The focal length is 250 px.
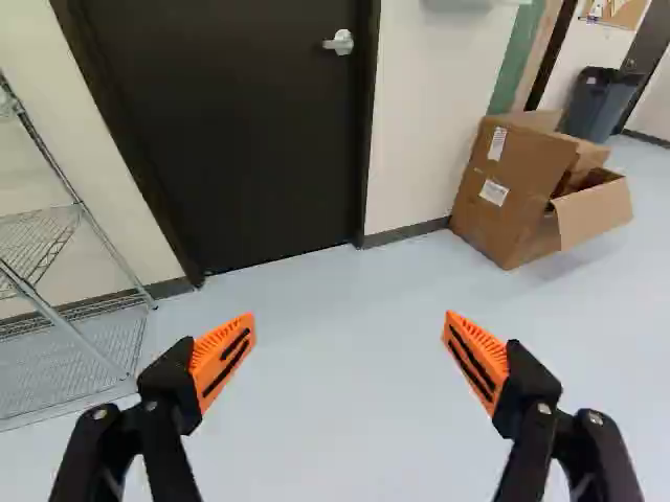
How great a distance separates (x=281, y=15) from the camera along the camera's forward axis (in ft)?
2.784

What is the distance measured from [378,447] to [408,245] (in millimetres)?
1097

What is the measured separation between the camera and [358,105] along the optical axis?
3.647ft

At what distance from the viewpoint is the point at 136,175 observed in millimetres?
900

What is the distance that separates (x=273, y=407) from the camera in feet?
2.872

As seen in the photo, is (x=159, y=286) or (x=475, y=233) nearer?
(x=159, y=286)

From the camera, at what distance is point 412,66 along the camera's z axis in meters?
1.024

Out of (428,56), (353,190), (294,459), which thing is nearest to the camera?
(294,459)

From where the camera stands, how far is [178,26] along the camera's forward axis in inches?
31.15

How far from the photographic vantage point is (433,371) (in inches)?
37.99

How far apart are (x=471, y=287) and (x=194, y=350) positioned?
1388 millimetres

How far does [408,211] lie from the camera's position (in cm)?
151.2

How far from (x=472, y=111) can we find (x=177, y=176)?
4.656ft

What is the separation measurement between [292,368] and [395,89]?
1235 millimetres

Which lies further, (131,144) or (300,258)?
(300,258)

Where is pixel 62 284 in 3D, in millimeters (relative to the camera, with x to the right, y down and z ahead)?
(-1191, 101, 1030)

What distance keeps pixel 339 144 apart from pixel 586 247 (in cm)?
167.0

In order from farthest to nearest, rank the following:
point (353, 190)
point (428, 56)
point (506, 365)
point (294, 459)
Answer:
point (353, 190) → point (428, 56) → point (294, 459) → point (506, 365)

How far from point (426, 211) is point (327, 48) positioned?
0.993 meters

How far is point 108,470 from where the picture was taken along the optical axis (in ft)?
0.292

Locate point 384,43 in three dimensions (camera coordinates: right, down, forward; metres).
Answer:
(0.159, -0.835, 0.942)

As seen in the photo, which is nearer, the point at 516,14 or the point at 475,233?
the point at 516,14

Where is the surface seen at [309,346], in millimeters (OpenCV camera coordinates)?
(-143, 361, 1052)
